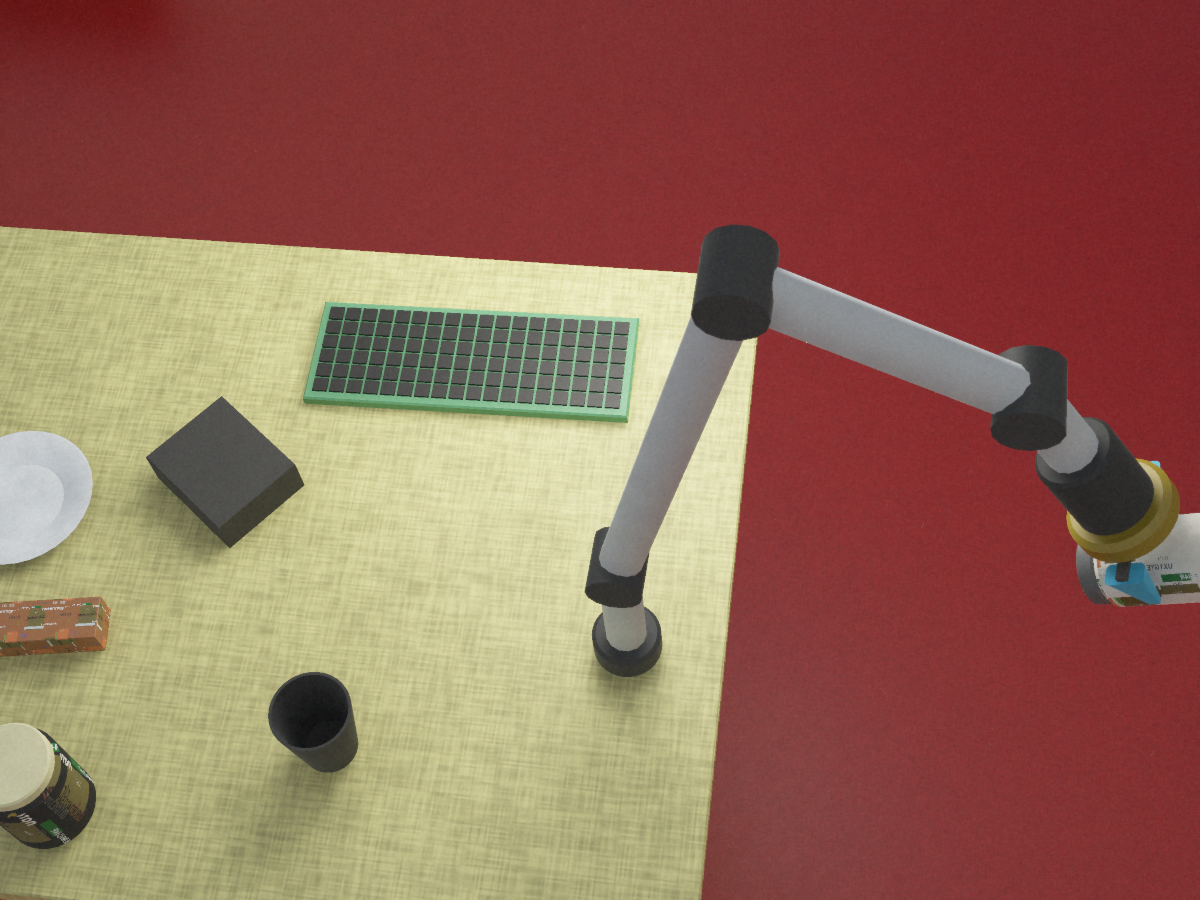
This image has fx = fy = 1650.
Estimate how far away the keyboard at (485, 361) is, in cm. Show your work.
True size ~ 35.6 cm
Endpoints: (314, 351), (633, 370)
Size in pixels = sqrt((633 - 314)**2 + (370 - 351)**2) = 320 px
Depth = focal length * true size / size in pixels = 1650 * 35.6 / 320 = 183.6 cm
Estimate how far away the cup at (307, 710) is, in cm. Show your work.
True size ~ 9.4 cm
Endpoints: (280, 688), (357, 749)
Size in pixels = sqrt((357 - 280)**2 + (749 - 688)**2) = 98 px
Depth = focal length * true size / size in pixels = 1650 * 9.4 / 98 = 158.3 cm
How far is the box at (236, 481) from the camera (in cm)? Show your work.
True size ~ 13.4 cm
Endpoints: (182, 427), (269, 514)
Size in pixels = sqrt((269 - 182)**2 + (514 - 427)**2) = 123 px
Depth = focal length * true size / size in pixels = 1650 * 13.4 / 123 = 179.8 cm
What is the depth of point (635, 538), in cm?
139.1
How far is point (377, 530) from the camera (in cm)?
173.2
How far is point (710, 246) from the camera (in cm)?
108.0
